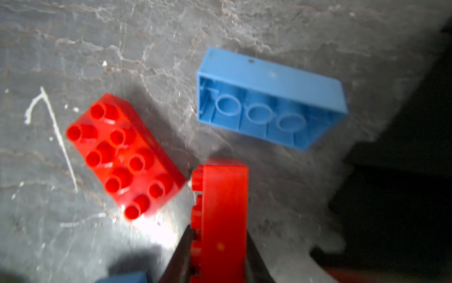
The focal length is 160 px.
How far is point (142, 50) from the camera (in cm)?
10.4
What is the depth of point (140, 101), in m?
0.104
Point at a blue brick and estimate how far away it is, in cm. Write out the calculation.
Location: (245, 81)
Edge pixels: (196, 82), (339, 120)
Span in the image = √((339 − 196)² + (120 − 82)²) = 148 px
Physical span ≈ 6.4 cm
Distance = focal length × physical span ÷ span in the image = 160 × 6.4 ÷ 148 = 6.9 cm
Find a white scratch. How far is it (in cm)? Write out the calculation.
Location: (99, 215)
Edge pixels: (60, 226), (106, 214)
Span in the image = √((106 − 60)² + (226 − 214)²) = 48 px
Physical span ≈ 3.3 cm
Distance = focal length × physical span ÷ span in the image = 160 × 3.3 ÷ 48 = 11.0 cm
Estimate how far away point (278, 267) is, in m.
0.099
